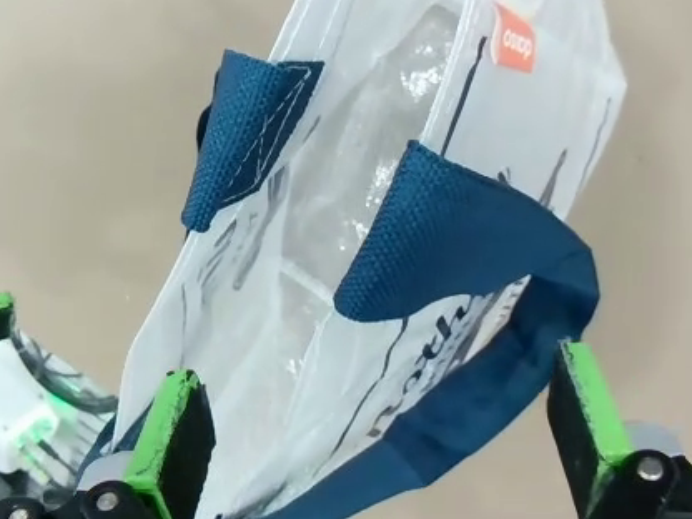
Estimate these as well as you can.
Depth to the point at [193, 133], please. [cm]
I'd say 44.2 cm.
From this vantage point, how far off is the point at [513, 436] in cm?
Estimated at 42.5 cm.
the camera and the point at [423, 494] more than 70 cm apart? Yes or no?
No
